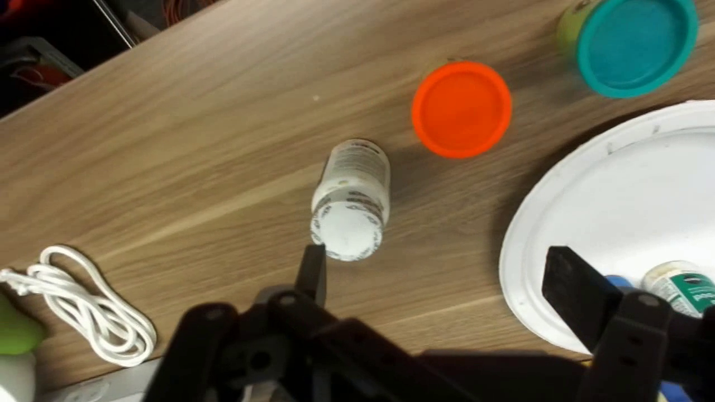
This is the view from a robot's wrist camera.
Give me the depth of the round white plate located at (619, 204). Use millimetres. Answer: roughly 290 mm
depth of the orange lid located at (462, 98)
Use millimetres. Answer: roughly 211 mm
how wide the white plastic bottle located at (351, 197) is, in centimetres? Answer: roughly 4.4 cm
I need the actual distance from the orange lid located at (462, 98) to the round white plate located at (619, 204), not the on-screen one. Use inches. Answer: roughly 6.4 in
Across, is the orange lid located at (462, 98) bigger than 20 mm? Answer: yes
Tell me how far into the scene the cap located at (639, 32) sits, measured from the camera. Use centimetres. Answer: roughly 19.2 cm
